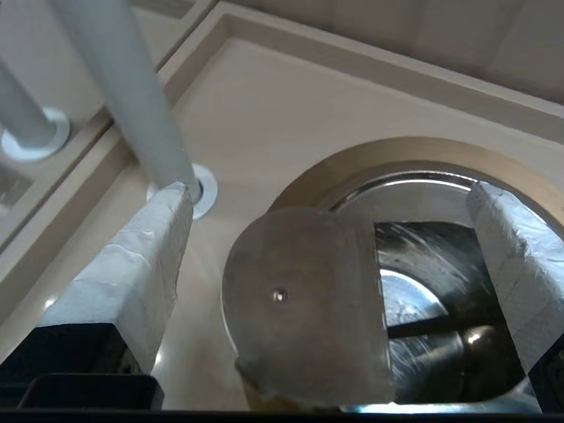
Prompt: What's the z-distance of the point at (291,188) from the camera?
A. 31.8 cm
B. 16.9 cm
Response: A

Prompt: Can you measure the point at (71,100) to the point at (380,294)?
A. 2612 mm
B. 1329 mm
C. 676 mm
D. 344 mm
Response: D

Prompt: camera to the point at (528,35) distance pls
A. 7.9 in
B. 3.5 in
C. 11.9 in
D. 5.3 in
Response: C

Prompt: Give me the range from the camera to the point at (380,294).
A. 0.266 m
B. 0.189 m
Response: A

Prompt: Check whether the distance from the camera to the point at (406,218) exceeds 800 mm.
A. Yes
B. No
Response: B

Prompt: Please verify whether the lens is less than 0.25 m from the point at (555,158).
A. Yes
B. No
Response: B

